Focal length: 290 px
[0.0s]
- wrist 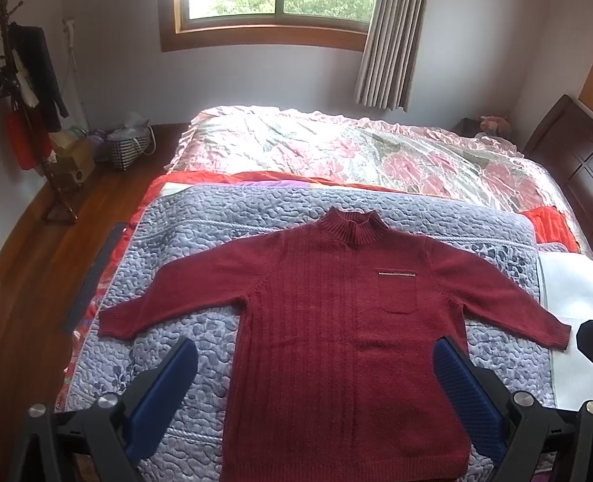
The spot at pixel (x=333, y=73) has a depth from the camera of 1.8 metres.
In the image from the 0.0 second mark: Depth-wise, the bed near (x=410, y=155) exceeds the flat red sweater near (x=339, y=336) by 0.8 metres.
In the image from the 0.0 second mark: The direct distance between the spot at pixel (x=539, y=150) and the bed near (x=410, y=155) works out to 0.9 metres.
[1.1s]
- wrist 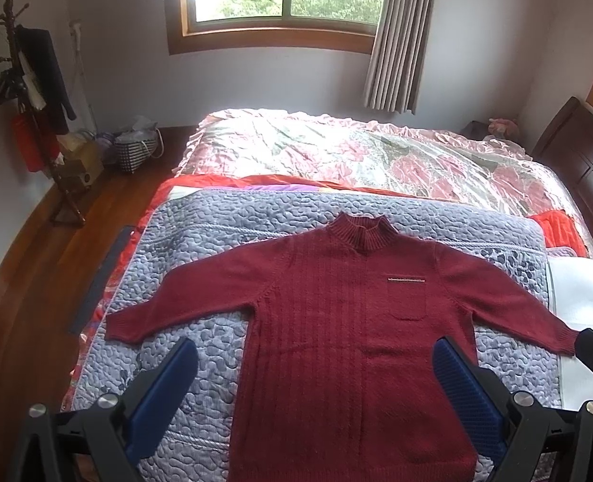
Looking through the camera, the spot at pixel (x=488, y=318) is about 0.5 metres away.
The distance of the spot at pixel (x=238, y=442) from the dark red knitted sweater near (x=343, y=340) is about 0.3 metres.
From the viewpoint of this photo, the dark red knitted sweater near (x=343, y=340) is 0.5 metres away.
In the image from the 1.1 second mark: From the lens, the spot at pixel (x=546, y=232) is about 0.9 metres away.
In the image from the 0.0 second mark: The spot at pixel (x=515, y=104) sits 1.6 metres from the camera.
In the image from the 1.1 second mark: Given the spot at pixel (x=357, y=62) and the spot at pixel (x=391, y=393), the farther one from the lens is the spot at pixel (x=357, y=62).
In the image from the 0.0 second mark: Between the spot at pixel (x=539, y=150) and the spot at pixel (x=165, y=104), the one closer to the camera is the spot at pixel (x=539, y=150).
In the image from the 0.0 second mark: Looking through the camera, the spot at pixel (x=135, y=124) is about 1.9 metres away.
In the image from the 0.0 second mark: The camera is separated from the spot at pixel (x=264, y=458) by 0.4 metres.
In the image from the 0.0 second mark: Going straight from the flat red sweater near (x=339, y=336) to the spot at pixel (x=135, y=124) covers 2.3 metres.
